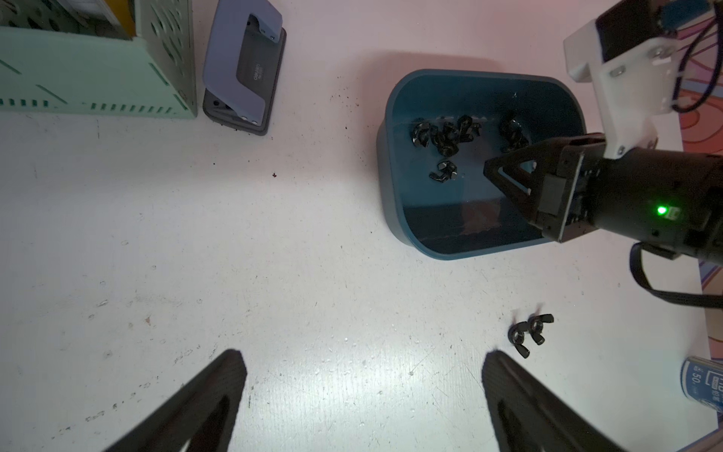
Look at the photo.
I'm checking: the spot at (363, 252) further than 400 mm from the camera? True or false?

False

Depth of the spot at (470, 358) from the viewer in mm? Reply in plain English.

298 mm, roughly.

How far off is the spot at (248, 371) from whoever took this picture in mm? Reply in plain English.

232 mm, roughly.

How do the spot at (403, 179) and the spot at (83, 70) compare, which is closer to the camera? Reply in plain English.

The spot at (83, 70), it seems.

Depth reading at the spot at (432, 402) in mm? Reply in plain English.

The depth is 281 mm.

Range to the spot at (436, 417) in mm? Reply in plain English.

281 mm.

